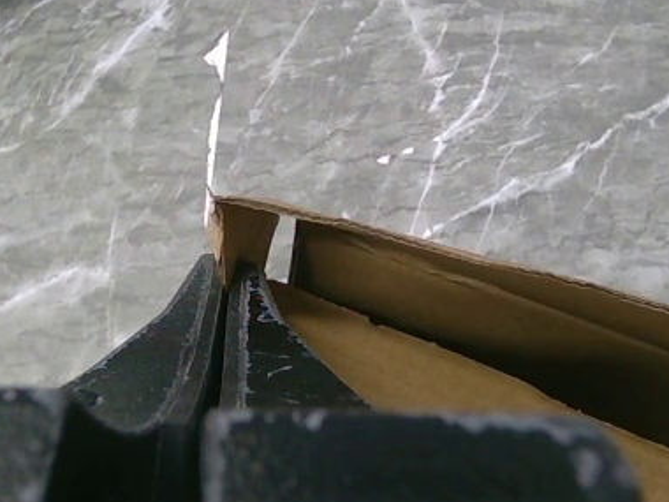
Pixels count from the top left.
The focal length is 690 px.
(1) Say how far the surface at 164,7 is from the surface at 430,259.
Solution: 8.8 in.
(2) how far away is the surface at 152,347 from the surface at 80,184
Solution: 7.8 in.
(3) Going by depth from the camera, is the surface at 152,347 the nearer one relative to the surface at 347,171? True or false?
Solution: True.
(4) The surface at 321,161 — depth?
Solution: 10.8 in.
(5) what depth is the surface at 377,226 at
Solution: 10.3 in.
